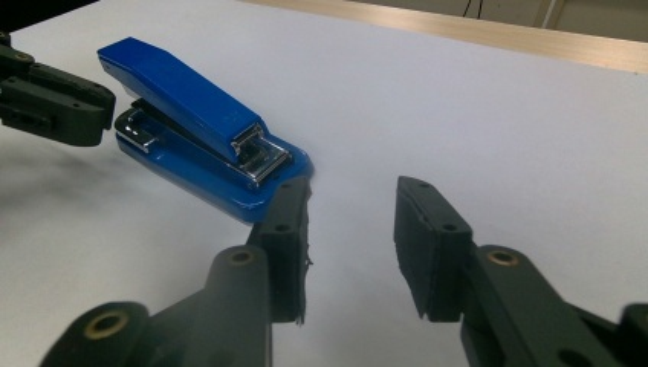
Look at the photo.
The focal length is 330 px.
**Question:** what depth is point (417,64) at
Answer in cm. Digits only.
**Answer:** 25.1

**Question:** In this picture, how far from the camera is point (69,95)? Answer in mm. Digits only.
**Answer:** 169

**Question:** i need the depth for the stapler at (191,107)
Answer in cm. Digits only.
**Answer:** 16.0

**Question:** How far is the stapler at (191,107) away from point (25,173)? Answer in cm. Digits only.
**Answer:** 13.8

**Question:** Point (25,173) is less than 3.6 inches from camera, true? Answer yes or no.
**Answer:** No.

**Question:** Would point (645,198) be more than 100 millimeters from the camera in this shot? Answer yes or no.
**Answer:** Yes.

